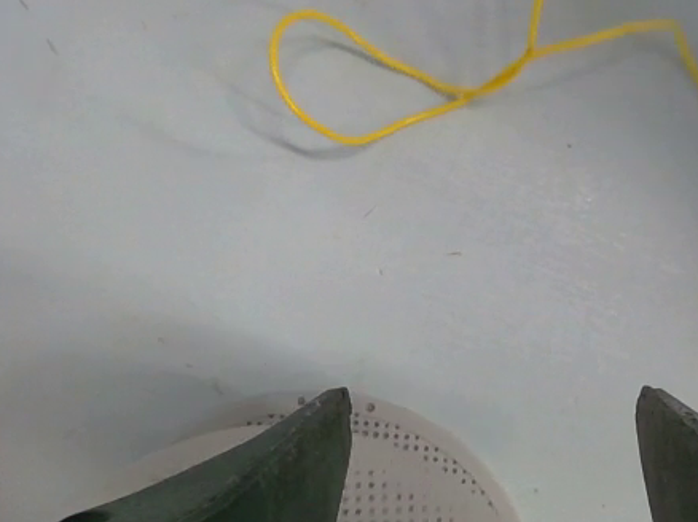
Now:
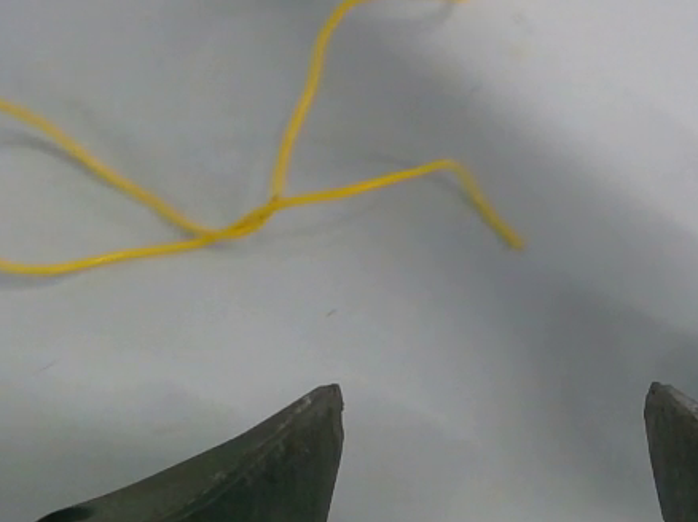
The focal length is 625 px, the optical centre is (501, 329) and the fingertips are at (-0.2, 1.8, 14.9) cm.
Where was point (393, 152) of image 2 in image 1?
[622, 10]
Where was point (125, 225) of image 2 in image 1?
[404, 97]
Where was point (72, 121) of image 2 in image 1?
[354, 18]
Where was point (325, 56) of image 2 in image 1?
out of view
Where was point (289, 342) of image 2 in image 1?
[541, 179]
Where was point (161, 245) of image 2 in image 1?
[433, 109]
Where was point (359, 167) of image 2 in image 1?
[595, 23]
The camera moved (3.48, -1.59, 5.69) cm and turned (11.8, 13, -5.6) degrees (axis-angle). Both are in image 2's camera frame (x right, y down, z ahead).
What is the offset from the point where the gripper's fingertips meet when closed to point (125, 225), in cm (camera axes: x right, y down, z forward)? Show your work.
Match in image 1: (404, 97)
Lens distortion: small
Corrected for the turn = (404, 97) rotated by (-11.8, -13, 5.6) degrees = (278, 211)
Parallax in x = 278 - 125 = 153 px
Pixels from centre = 278 - 501 = -223 px
Depth = (focal length · move right - pixels from centre · move ahead) / parallax = (625 · 3.48 - (-223) · 5.69) / 153 = (2175 - (-1268.87)) / 153 = 3443.87 / 153 = 22.5 cm
Right of the camera ≈ -13.7 cm
Down from the camera ≈ -3.8 cm
Offset = (right, down, depth) - fingertips = (-13.7, -3.8, 22.5) - (-0.2, 1.8, 14.9) = (-13.5, -5.6, 7.6) cm
Would the fingertips close on that exact spot? no
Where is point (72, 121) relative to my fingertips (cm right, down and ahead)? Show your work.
Match in image 1: (354, 18)
Lens distortion: small
Corrected for the turn = (354, 18) rotated by (-11.8, -13, 5.6) degrees = (238, 130)
Parallax in x = 238 - 72 = 166 px
Pixels from centre = 238 - 501 = -263 px
Depth = (focal length · move right - pixels from centre · move ahead) / parallax = (625 · 3.48 - (-263) · 5.69) / 166 = (2175 - (-1496.47)) / 166 = 3671.47 / 166 = 22.1 cm
Right of the camera ≈ -15.3 cm
Down from the camera ≈ -7.5 cm
Offset = (right, down, depth) - fingertips = (-15.3, -7.5, 22.1) - (-0.2, 1.8, 14.9) = (-15.1, -9.3, 7.2) cm
Would the fingertips close on that exact spot? no
